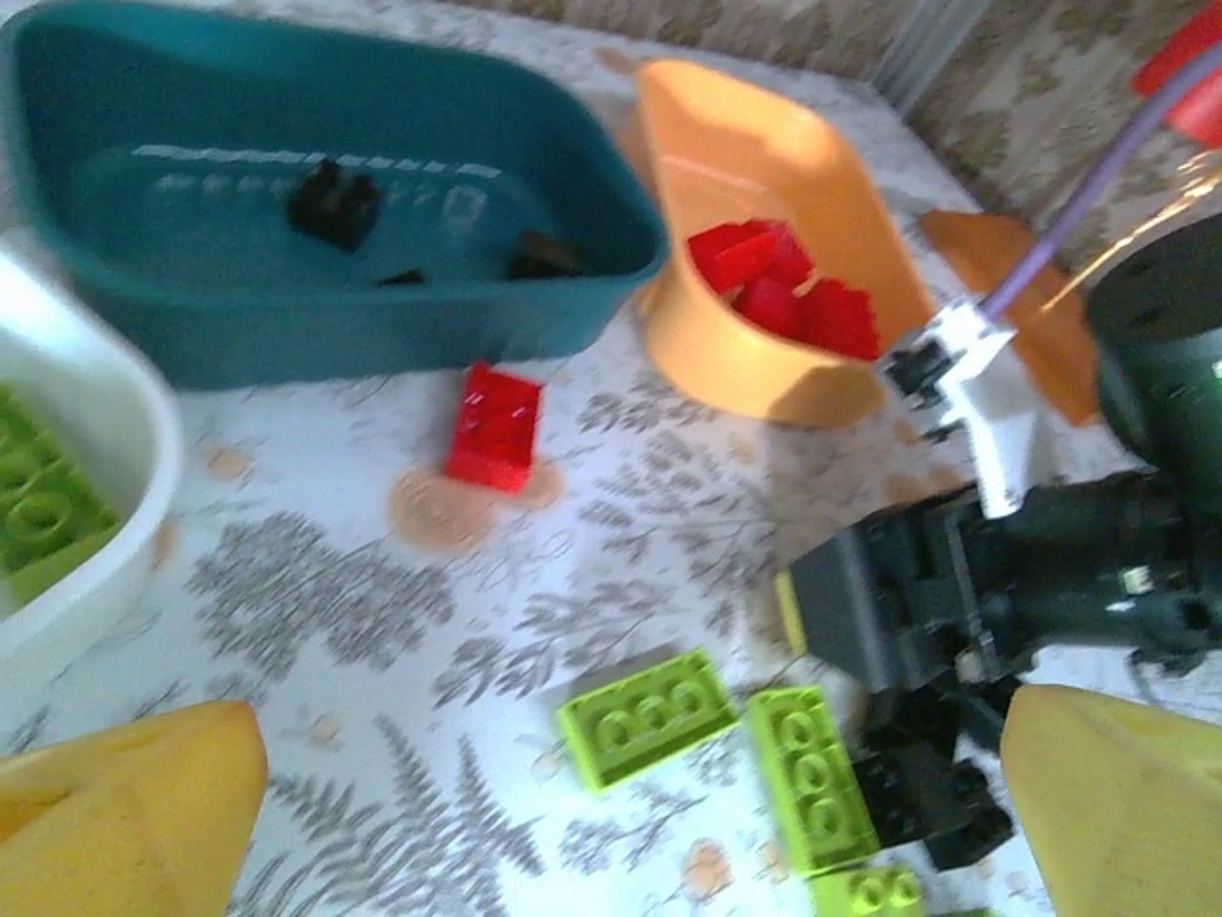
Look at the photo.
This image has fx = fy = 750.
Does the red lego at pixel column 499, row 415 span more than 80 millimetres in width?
nope

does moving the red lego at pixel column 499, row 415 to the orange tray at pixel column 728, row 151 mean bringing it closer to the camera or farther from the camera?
farther

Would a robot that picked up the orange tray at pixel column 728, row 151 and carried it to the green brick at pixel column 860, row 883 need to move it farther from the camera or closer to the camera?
closer

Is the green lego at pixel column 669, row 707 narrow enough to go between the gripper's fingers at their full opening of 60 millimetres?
yep

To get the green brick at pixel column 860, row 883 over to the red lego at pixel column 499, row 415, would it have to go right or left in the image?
left

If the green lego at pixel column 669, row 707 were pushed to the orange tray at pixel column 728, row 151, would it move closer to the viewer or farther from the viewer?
farther

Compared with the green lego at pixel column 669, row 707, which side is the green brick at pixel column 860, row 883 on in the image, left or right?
right

